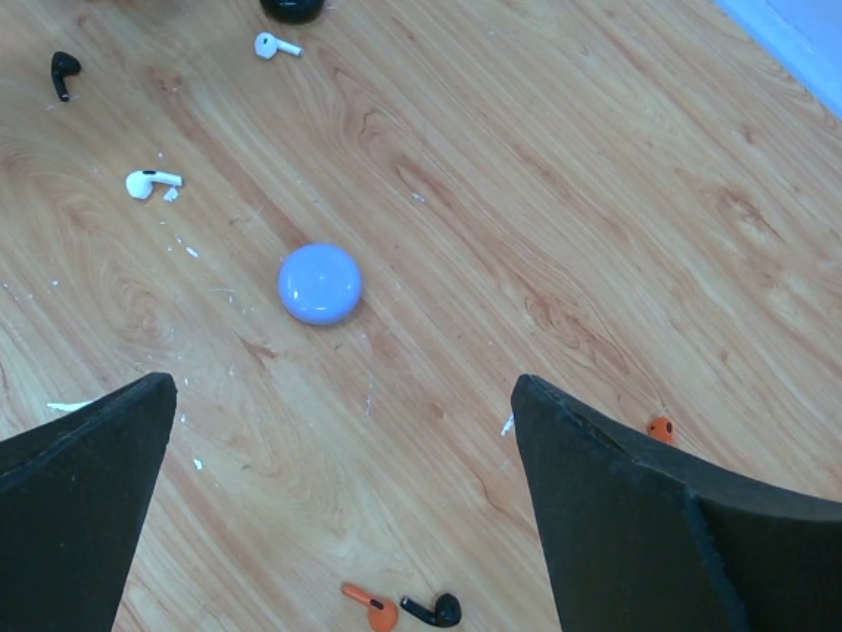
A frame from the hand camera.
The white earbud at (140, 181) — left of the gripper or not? Yes.
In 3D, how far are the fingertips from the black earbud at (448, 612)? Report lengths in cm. Approximately 21.4 centimetres.
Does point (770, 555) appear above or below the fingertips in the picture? Below.
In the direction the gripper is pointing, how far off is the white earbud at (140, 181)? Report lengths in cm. Approximately 20.3 centimetres.
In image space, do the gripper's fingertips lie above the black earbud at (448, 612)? Yes.
